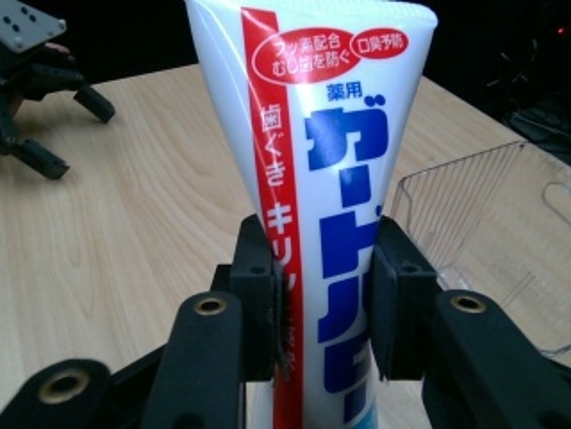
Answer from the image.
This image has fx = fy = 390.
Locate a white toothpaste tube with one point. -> column 323, row 206
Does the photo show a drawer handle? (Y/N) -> N
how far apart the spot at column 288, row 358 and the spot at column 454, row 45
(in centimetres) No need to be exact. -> 159
